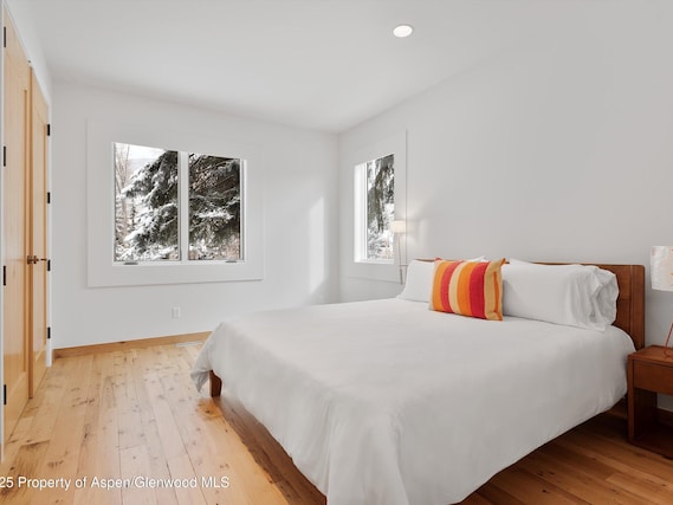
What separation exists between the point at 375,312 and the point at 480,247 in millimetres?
1219

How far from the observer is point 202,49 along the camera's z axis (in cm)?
313

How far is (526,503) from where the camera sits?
1518 millimetres

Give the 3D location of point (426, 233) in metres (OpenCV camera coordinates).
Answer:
(0.93, -0.19, 3.87)

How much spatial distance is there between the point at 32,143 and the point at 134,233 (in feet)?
5.00

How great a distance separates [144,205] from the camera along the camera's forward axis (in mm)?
4234

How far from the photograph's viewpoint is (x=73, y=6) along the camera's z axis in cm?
262

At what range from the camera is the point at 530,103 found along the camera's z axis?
2.90 meters

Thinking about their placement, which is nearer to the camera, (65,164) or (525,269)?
(525,269)

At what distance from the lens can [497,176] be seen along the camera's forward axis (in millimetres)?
3157

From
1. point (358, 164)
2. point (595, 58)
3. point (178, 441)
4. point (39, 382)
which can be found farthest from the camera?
point (358, 164)

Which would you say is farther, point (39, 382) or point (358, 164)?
point (358, 164)

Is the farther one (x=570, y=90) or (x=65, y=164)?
(x=65, y=164)

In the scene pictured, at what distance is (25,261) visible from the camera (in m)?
2.58

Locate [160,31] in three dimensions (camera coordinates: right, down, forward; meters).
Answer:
(-1.31, -1.65, 2.88)

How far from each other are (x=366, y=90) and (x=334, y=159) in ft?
5.20

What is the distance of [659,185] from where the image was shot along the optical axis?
2196mm

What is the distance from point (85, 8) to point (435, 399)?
327 cm

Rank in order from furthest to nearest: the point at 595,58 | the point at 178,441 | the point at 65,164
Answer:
the point at 65,164
the point at 595,58
the point at 178,441

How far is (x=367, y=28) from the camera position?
9.22ft

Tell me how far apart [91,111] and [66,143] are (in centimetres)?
40

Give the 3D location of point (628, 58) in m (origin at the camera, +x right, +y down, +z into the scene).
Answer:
(1.84, -1.22, 2.33)

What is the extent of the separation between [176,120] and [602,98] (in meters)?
4.02
